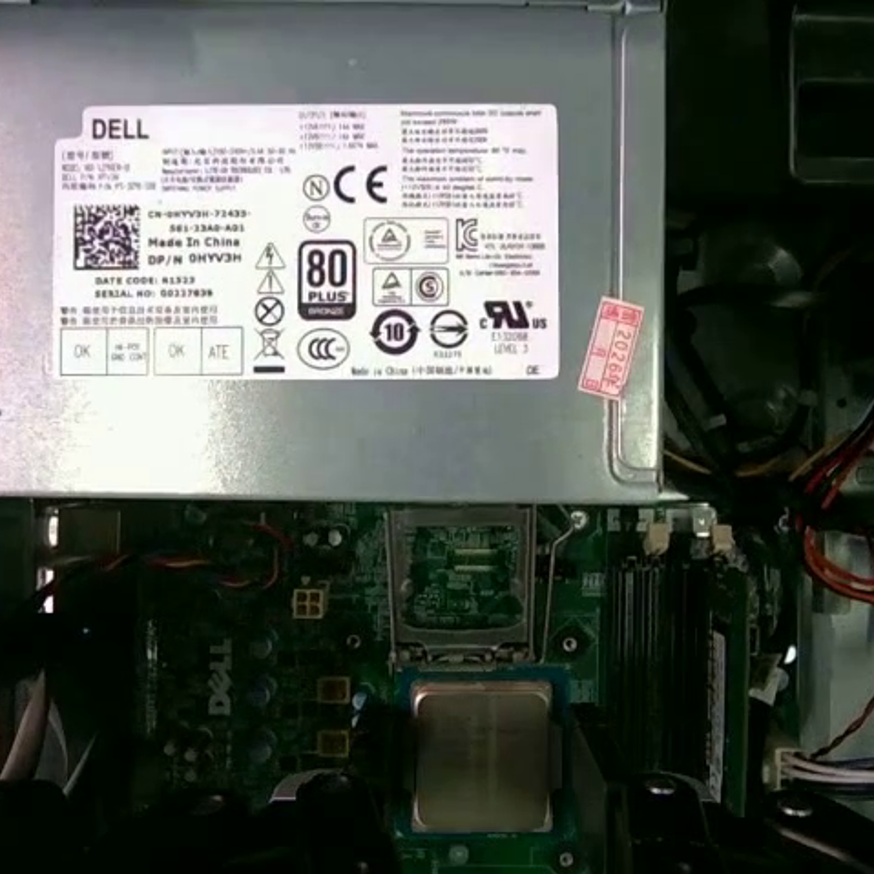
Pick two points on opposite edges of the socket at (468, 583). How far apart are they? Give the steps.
Real size: about 4.8 cm
Endpoints: (391, 585), (532, 583)
Size in pixels = sqrt((532 - 391)^2 + (585 - 583)^2) = 141 px
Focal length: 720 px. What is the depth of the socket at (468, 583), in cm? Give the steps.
Depth = focal length * real size / size in pixels = 720 * 4.8 / 141 = 24.5 cm
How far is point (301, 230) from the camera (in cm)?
11.0
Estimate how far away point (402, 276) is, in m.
0.110
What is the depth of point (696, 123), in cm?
11.7
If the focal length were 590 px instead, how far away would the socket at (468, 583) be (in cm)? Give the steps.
Depth = focal length * real size / size in pixels = 590 * 4.8 / 141 = 20.1 cm
